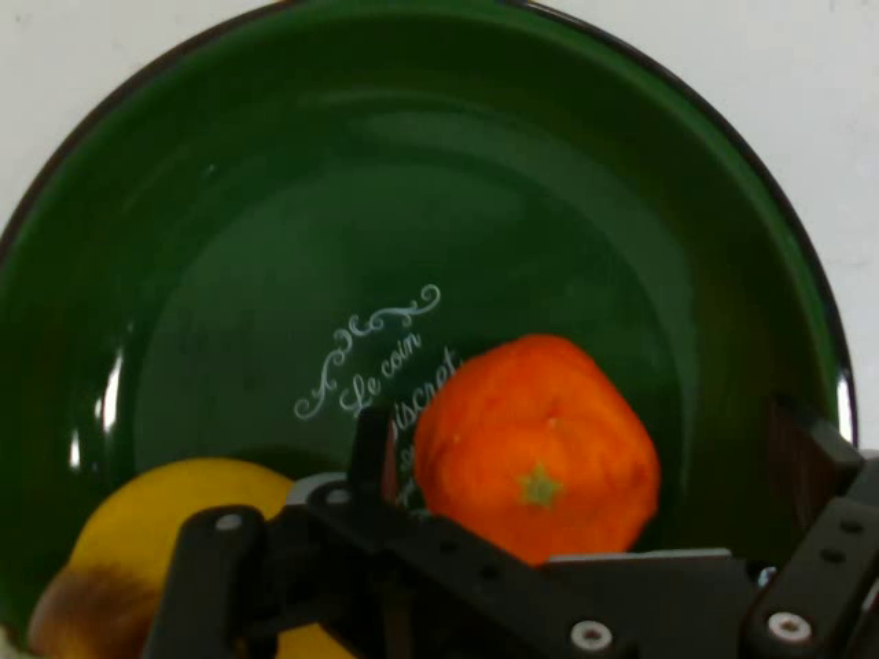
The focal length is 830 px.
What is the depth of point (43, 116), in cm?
25.3
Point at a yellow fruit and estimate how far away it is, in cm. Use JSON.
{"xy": [151, 537], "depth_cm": 17.2}
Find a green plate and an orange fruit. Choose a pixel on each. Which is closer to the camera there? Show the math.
Green plate: pixel (275, 177), depth ~ 24.0 cm
Orange fruit: pixel (537, 445), depth ~ 18.3 cm
Compare the depths: 18.3 < 24.0
Closer to the camera: orange fruit
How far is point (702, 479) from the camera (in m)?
0.22
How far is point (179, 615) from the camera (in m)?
0.11
